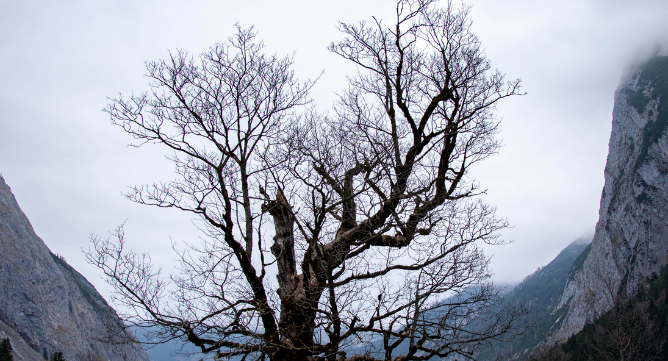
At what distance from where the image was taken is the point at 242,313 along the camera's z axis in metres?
13.4

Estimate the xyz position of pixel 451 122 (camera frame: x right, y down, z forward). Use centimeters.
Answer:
(331, -159, 1460)

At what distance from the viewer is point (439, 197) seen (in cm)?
1440

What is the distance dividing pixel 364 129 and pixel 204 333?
7.04m

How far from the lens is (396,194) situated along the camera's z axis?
14059mm

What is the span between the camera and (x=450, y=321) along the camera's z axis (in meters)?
12.5

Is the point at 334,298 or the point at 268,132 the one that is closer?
the point at 334,298

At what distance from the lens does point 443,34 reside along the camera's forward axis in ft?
47.0

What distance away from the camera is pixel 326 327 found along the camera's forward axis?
1303 cm

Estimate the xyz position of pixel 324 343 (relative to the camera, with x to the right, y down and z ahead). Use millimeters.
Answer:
(-231, 4456, 13932)

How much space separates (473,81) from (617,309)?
17.8 metres

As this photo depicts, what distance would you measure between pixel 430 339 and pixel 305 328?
3479 mm

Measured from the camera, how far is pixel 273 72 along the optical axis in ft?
50.2

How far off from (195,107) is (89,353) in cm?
4497

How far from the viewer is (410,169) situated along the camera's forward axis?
1451 cm

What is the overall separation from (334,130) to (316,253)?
3561 mm

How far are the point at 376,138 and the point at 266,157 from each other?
10.4ft

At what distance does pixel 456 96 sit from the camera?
14.7 m

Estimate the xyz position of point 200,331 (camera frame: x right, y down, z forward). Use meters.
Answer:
(-3.41, 3.90, 13.34)
